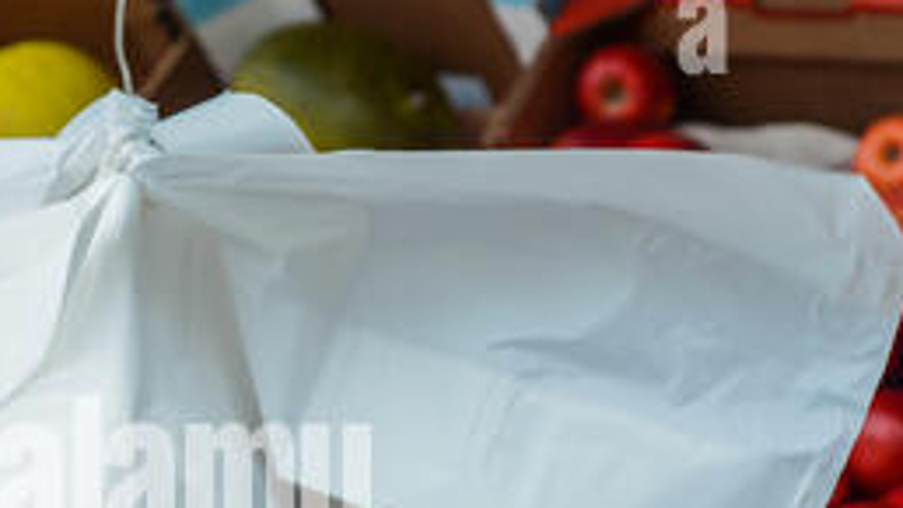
Operator: From where this photo was taken, how far away is the green melon?
[A] 1.93m [B] 4.37m [C] 2.91m
Robot: [A]
